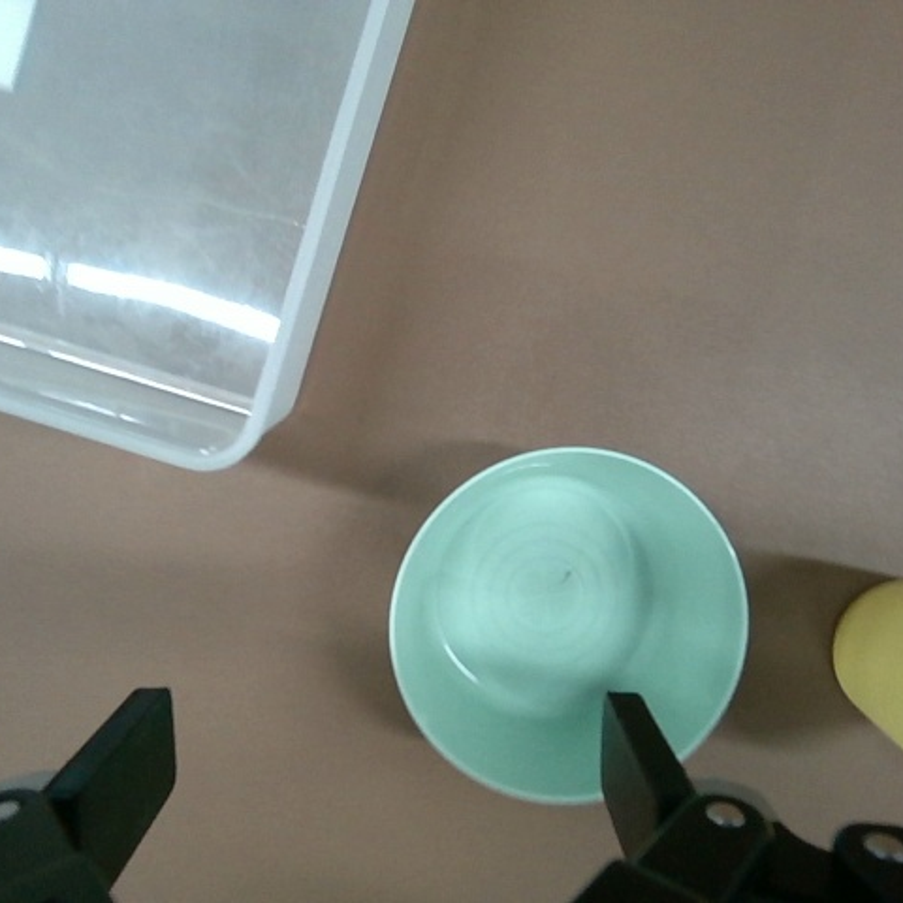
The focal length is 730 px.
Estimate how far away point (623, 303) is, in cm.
28.0
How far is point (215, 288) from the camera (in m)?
0.273
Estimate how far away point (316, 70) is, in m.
0.270
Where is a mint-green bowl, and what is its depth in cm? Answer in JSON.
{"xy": [570, 578], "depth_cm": 28.2}
